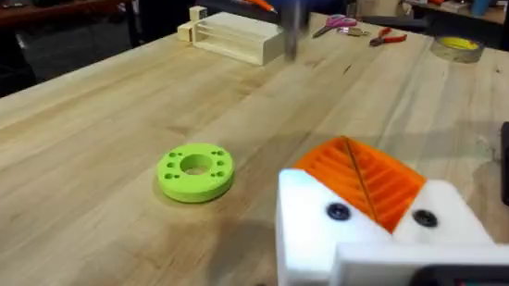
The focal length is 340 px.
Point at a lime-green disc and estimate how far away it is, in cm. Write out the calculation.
Location: (195, 167)
Edges: (157, 173), (232, 173)
Apparent size = 232 − 157 = 75 px
Actual size ≈ 8.4 cm
Distance = focal length × actual size / apparent size = 340 × 8.4 / 75 = 38.1 cm
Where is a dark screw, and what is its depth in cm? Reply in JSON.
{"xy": [426, 217], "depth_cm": 11.4}
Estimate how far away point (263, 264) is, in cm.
31.3
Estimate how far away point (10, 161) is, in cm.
41.3
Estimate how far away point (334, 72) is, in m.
0.673
